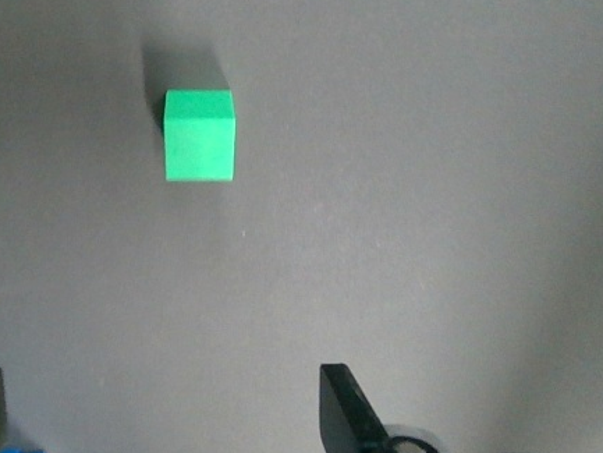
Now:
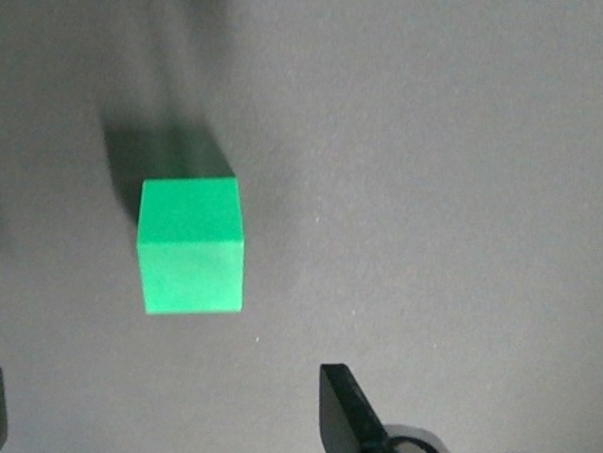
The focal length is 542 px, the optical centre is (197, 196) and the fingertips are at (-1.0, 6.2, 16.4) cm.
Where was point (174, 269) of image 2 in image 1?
[186, 141]
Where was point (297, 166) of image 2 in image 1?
[273, 82]
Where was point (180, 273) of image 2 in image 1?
[190, 145]
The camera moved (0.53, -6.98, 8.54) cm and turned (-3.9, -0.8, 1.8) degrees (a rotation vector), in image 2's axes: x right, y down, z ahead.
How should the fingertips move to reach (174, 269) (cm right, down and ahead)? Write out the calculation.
Match in image 1: (186, 141)
Lens distortion: small
Corrected for the turn = (186, 141) rotated by (3.9, 0.8, -1.8) degrees = (191, 104)
Parallax in y = 104 - 269 = -165 px
Pixels from centre = 104 - 196 = -92 px
Depth = (focal length * move down - pixels from centre * move ahead) / parallax = (542 * (-6.98) - (-92) * 8.54) / (-165) = (-3783.16 - (-785.68)) / (-165) = -2997.48 / (-165) = 18.2 cm
Right of the camera = (x - centre x) * depth / focal length = (174 - 197) * 18.2 / 542 = -0.8 cm
Down from the camera = (y - centre y) * depth / focal length = (269 - 196) * 18.2 / 542 = 2.5 cm
From the fingertips = (right, down, depth) - fingertips = (-0.8, 2.5, 18.2) - (-1.0, 6.2, 16.4) = (0.2, -3.7, 1.8) cm
Is that point where the fingertips would close? no
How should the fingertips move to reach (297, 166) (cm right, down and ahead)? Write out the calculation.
Match in image 1: (273, 82)
Lens distortion: small
Corrected for the turn = (273, 82) rotated by (3.9, 0.8, -1.8) degrees = (278, 40)
Parallax in y = 40 - 166 = -126 px
Pixels from centre = 40 - 196 = -156 px
Depth = (focal length * move down - pixels from centre * move ahead) / parallax = (542 * (-6.98) - (-156) * 8.54) / (-126) = (-3783.16 - (-1332.24)) / (-126) = -2450.92 / (-126) = 19.5 cm
Right of the camera = (x - centre x) * depth / focal length = (297 - 197) * 19.5 / 542 = 3.6 cm
Down from the camera = (y - centre y) * depth / focal length = (166 - 196) * 19.5 / 542 = -1.1 cm
From the fingertips = (right, down, depth) - fingertips = (3.6, -1.1, 19.5) - (-1.0, 6.2, 16.4) = (4.6, -7.3, 3.1) cm
Is that point where the fingertips would close? no
